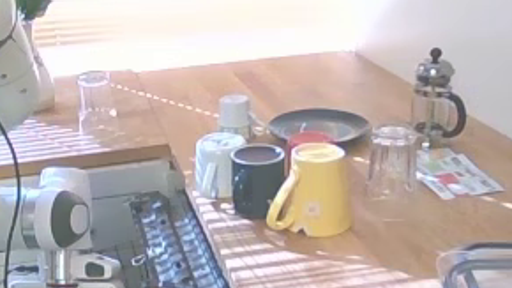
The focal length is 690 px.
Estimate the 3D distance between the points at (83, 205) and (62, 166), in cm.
8.0
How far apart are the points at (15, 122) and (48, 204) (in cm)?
15.6
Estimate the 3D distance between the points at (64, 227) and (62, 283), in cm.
13.5
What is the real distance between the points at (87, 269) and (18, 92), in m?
0.342
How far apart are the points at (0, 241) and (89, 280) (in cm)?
15.6
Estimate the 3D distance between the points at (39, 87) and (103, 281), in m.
0.348
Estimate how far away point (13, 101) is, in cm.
86.2
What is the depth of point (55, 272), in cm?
108.3
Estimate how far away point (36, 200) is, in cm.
100.2
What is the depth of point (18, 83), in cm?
85.5
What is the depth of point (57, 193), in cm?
100.9
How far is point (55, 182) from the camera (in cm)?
104.5
